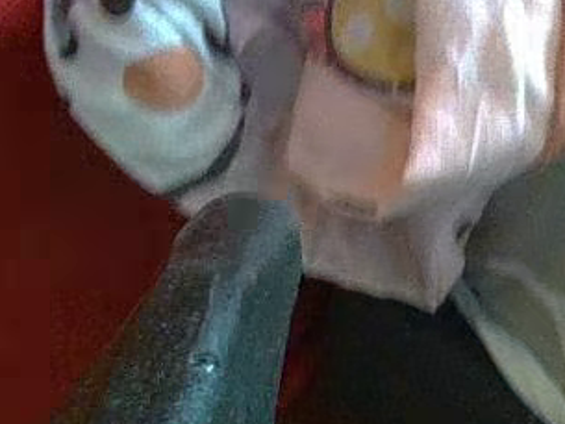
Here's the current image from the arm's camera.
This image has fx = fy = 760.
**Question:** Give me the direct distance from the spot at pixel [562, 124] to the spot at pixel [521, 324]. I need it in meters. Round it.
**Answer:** 0.16

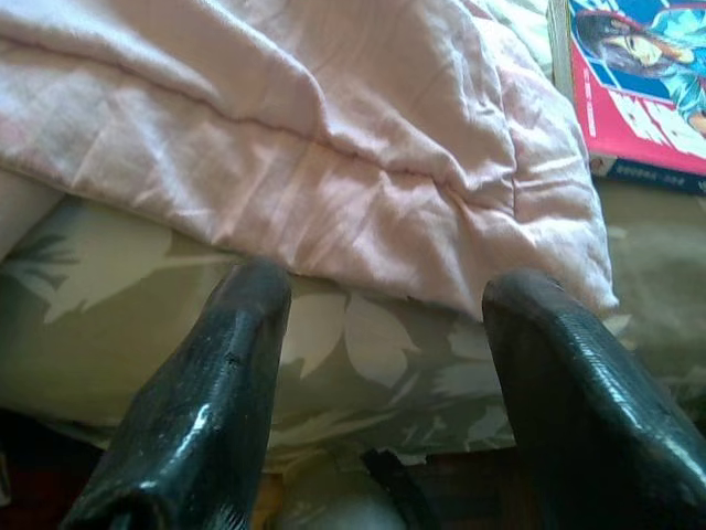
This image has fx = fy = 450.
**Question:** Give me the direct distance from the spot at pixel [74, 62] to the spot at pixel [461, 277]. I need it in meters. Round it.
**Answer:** 0.17

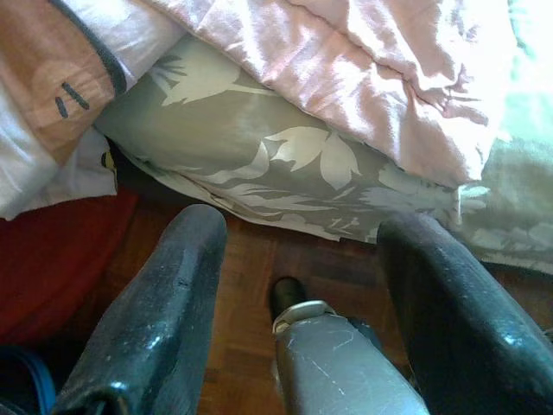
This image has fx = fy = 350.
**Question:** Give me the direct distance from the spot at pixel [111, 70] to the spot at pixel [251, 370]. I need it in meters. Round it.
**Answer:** 0.58

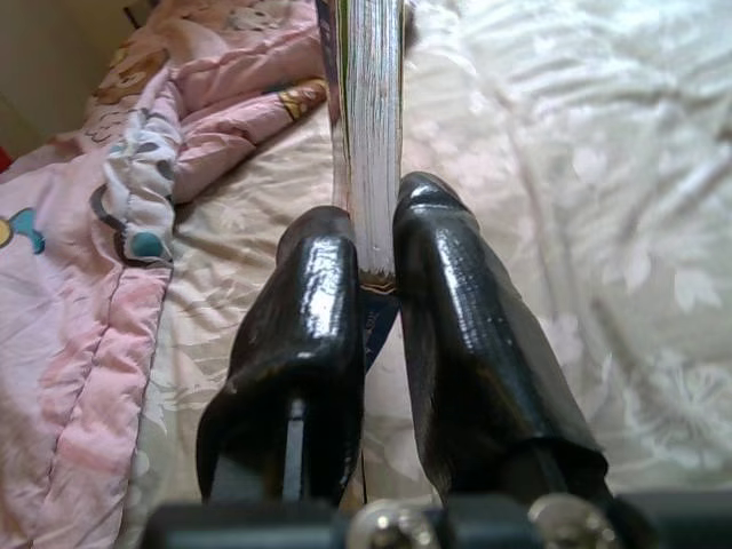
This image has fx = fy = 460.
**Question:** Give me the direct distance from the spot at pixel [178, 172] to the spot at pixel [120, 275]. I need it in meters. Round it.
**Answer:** 0.13

